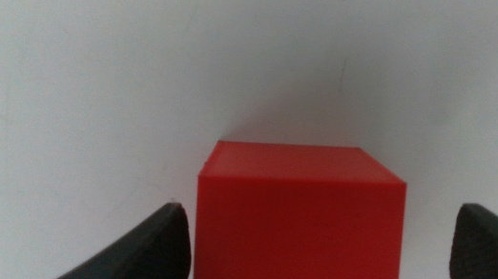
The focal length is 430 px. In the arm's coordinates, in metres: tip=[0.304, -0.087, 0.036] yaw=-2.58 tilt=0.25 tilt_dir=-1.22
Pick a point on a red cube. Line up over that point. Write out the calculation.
Red cube: pixel (300, 219)
Going straight down, the gripper lands at: (322, 237)
Gap right in the picture ≈ -0.007 m
Gap up in the picture ≈ 0.011 m
Picture right, in the arm's axes = (cos(yaw), sin(yaw)) = (cos(-2.58), sin(-2.58)) = (-0.846, -0.533)
Picture up, in the arm's axes = (-sin(yaw), cos(yaw)) = (0.533, -0.846)
Move = gap right * picture right + gap up * picture up = -0.007 * (-0.846, -0.533) + 0.011 * (0.533, -0.846) = (0.012, -0.006) m
New position = tip + move = (0.304, -0.087) + (0.012, -0.006) = (0.316, -0.093) m
Distance to move = sqrt(0.012^2 + (-0.006)^2) = 0.013 m
Lined up already (within 0.02 m)? 0.013 < 0.02, so yes
